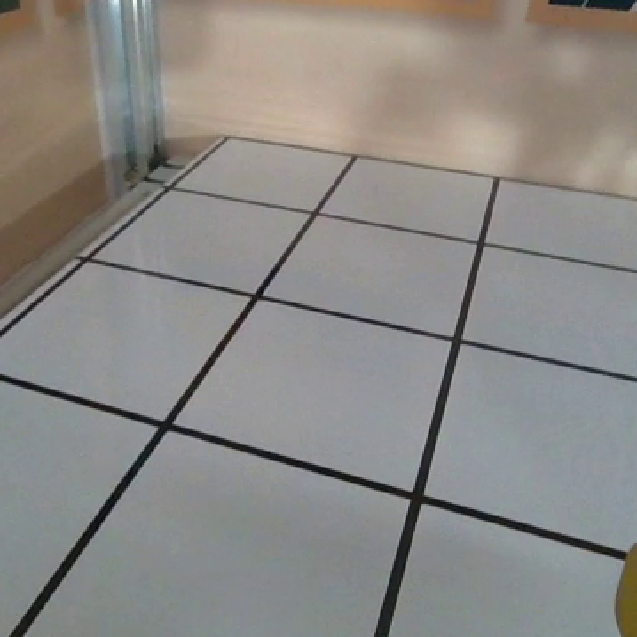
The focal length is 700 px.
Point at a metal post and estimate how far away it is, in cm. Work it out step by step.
Pixel: (123, 32)
Edges: (91, 44), (156, 37)
Size in the image = sqrt((156 - 91)^2 + (44 - 37)^2) = 65 px
Physical size ≈ 4.8 cm
Depth = focal length * physical size / size in the image = 700 * 4.8 / 65 = 51.7 cm
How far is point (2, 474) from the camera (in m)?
0.25
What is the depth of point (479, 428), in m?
0.28
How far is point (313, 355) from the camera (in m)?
0.31
